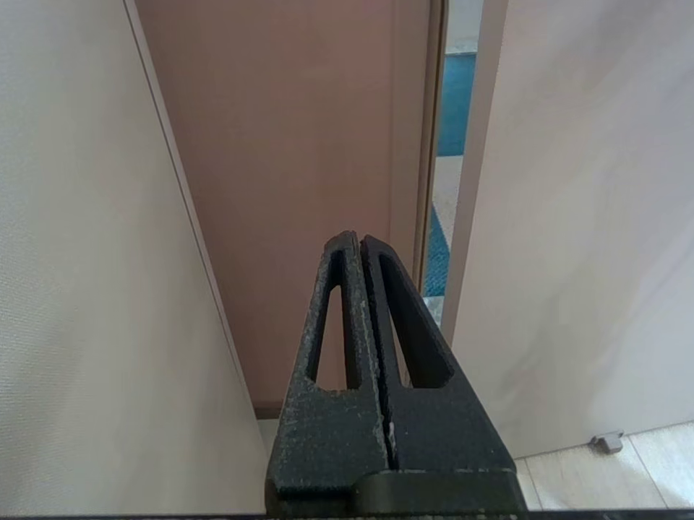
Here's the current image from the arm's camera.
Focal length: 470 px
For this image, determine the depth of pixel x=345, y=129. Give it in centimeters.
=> Approximately 76.0 centimeters.
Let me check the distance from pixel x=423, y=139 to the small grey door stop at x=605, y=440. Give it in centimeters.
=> Approximately 63.0 centimeters.
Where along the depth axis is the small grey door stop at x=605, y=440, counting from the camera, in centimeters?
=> Approximately 86.3 centimeters.
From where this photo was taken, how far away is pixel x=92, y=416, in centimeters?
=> Approximately 37.6 centimeters.
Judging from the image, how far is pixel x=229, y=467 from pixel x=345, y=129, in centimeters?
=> Approximately 57.4 centimeters.
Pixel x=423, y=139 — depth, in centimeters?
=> Approximately 76.4 centimeters.
